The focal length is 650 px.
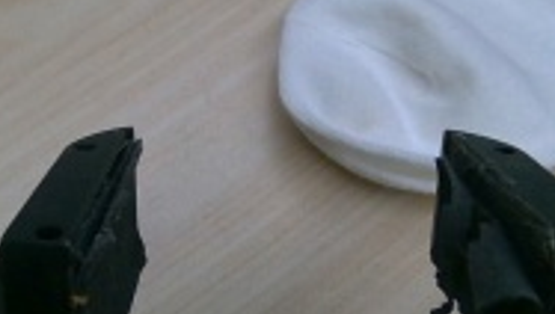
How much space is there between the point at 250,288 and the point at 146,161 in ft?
0.135

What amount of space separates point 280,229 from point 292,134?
0.089 ft

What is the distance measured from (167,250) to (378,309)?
5.0 cm

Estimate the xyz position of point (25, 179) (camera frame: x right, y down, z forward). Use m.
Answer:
(-0.061, 0.005, 0.153)

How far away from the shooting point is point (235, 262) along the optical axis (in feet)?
0.490

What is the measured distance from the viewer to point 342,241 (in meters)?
0.155

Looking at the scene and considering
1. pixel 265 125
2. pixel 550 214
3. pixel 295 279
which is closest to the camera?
pixel 550 214

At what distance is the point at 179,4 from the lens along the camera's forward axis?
0.186m

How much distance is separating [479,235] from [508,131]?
83 millimetres

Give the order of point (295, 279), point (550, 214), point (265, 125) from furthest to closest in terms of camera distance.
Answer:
1. point (265, 125)
2. point (295, 279)
3. point (550, 214)

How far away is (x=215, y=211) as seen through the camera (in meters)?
0.155

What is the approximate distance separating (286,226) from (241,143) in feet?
0.083

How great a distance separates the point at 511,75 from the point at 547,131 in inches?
0.67

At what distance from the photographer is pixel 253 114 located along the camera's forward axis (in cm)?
17.1

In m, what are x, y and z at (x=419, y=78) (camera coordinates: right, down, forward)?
(0.036, -0.020, 0.169)

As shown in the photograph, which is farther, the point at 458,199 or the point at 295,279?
the point at 295,279

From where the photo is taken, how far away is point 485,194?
91 millimetres

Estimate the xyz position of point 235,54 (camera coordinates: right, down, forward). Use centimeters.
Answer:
(-1.2, -2.9, 18.0)

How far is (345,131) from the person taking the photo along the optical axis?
15.8 centimetres

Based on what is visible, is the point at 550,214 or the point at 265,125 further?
the point at 265,125

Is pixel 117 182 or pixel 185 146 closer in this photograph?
pixel 117 182

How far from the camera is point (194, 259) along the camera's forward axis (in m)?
0.149

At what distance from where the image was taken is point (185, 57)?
0.177 metres
